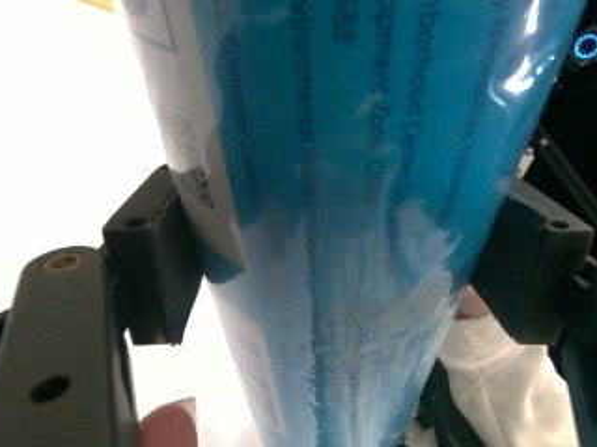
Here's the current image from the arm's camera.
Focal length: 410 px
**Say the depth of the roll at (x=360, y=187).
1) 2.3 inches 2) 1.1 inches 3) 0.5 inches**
1)

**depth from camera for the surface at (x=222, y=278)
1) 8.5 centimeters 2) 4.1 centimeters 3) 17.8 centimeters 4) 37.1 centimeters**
1)

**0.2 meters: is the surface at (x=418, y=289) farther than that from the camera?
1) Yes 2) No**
2)

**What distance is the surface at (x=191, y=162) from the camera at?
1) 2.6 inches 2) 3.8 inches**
1)

